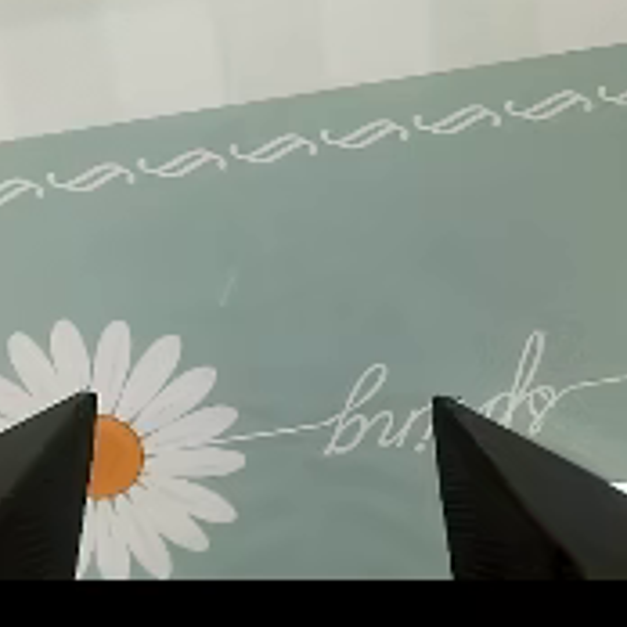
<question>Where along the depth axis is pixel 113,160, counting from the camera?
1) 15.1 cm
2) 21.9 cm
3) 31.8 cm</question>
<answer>3)</answer>
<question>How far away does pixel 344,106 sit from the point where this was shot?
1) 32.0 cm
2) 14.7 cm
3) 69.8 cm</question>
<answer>1)</answer>
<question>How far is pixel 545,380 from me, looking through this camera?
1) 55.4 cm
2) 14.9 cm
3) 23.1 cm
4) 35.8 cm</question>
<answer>4)</answer>
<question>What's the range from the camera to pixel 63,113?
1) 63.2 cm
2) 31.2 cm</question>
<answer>2)</answer>
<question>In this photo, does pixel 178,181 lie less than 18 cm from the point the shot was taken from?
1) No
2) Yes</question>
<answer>1)</answer>
